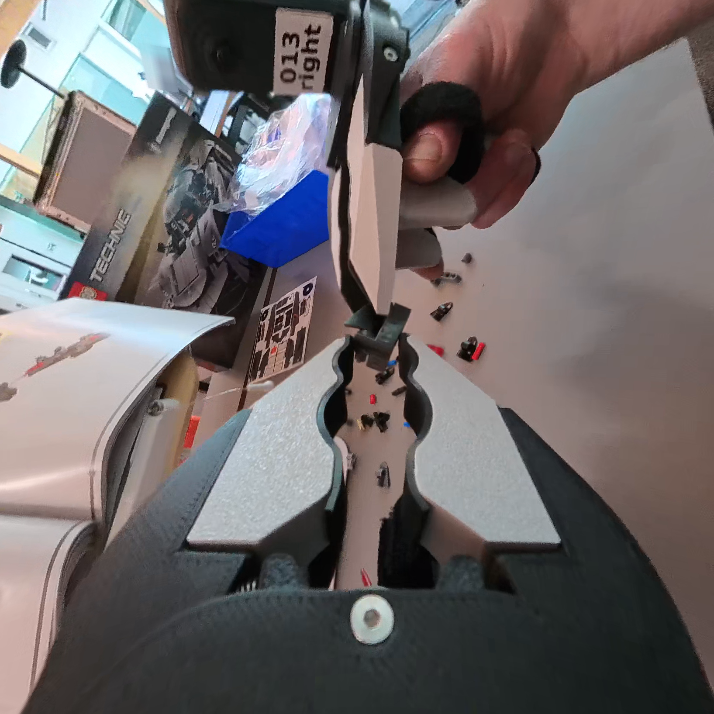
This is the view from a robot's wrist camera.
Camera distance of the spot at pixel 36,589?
208 mm
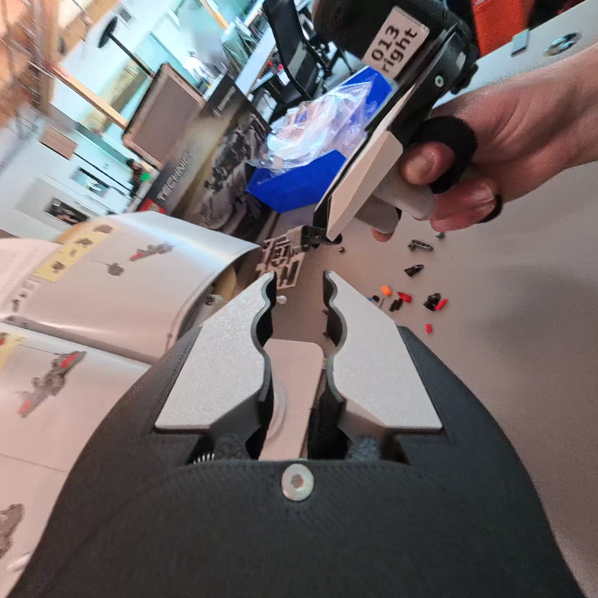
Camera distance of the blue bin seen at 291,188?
559 mm
